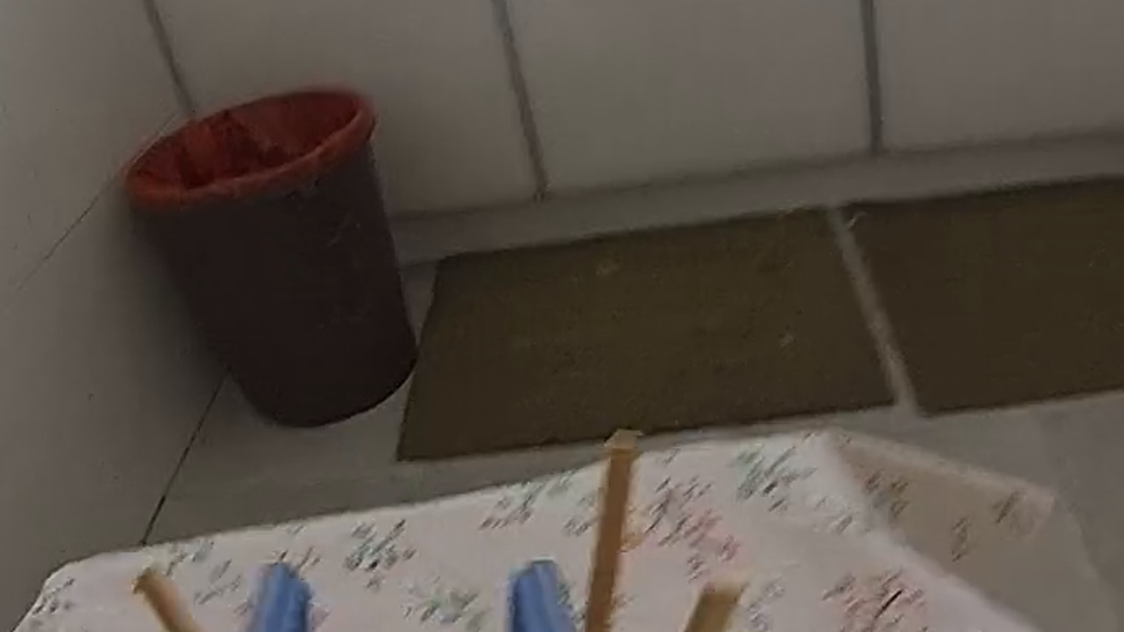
Input: Is the brown waste bin seen at column 262, row 199 more than 20 inches wide? Reply YES or NO.
Output: NO
Input: right or left: to end up in the horizontal centre of the frame, which way does the brown waste bin seen at column 262, row 199 move?
Output: right
